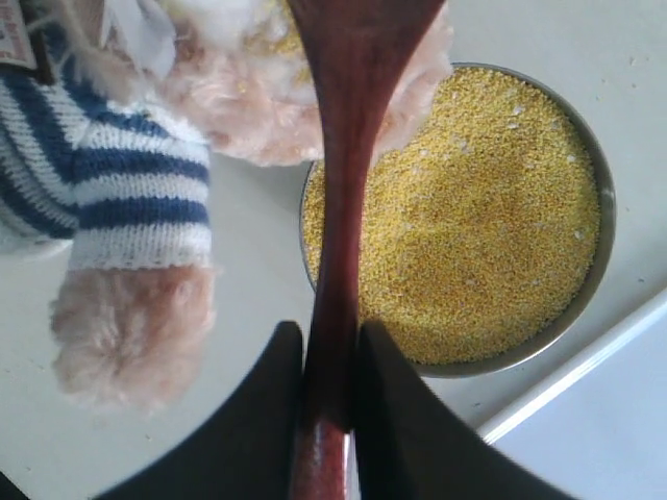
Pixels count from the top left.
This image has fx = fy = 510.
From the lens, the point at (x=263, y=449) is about 7.0 cm away.
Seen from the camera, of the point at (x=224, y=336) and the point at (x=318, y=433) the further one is the point at (x=224, y=336).
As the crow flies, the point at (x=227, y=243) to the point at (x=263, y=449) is 24.7 cm.
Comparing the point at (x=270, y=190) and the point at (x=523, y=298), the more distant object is the point at (x=270, y=190).
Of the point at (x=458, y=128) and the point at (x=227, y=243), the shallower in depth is the point at (x=458, y=128).
